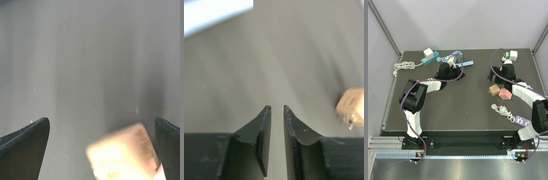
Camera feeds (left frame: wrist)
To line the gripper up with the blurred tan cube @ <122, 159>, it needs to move 0.021 m to the right.
